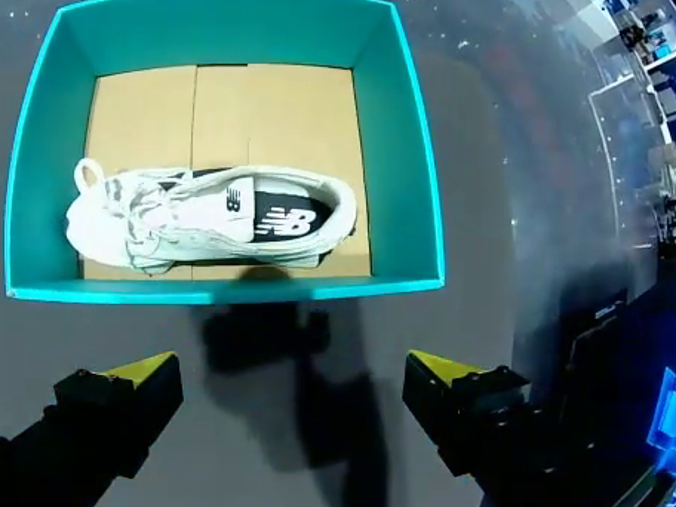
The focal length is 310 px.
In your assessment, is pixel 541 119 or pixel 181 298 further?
pixel 541 119

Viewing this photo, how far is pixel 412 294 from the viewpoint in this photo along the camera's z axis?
40.6cm

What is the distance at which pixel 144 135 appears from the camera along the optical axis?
11.79 inches

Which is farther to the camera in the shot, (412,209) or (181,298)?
(412,209)

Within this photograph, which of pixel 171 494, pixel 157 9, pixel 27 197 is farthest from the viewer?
pixel 171 494

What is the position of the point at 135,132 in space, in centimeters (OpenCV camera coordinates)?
(-23.5, -14.5, 29.6)

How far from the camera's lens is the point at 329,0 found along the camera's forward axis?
0.249 metres

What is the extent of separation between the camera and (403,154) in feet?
0.959

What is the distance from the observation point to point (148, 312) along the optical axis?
0.302 metres

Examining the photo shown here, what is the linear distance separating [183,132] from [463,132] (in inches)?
16.27

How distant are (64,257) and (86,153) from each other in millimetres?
132

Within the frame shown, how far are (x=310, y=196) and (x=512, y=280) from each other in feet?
1.249

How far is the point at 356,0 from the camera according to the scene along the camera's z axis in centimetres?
25.3

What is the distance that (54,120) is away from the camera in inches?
7.76

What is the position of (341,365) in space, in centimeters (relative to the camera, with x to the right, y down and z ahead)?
(0.7, 13.7, 37.0)

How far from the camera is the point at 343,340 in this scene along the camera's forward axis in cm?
37.2

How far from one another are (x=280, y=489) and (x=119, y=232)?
381 mm

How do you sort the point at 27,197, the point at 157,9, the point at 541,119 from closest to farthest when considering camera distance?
the point at 27,197, the point at 157,9, the point at 541,119

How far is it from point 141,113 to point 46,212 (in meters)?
0.169

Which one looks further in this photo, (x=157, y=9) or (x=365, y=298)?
(x=365, y=298)

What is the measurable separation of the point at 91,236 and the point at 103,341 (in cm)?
14.3

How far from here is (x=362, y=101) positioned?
366mm

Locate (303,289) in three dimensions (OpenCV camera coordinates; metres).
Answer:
(-0.024, 0.026, 0.219)
